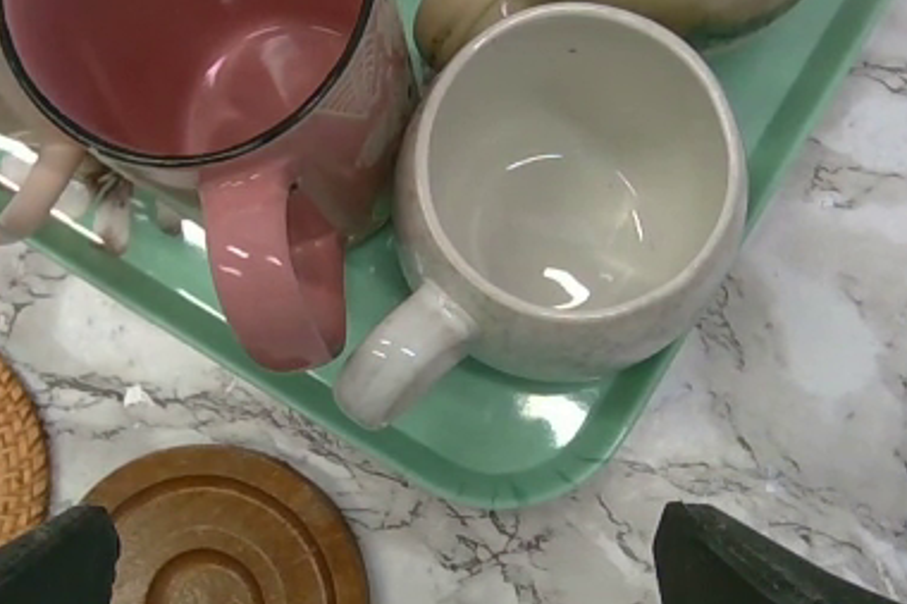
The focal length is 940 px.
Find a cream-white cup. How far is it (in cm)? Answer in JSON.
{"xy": [574, 156], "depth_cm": 29.8}
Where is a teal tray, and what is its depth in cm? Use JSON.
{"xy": [495, 442], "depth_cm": 30.9}
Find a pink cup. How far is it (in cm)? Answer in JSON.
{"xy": [196, 17], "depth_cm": 27.8}
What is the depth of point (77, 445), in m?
0.32
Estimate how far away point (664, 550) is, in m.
0.15
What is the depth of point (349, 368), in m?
0.24
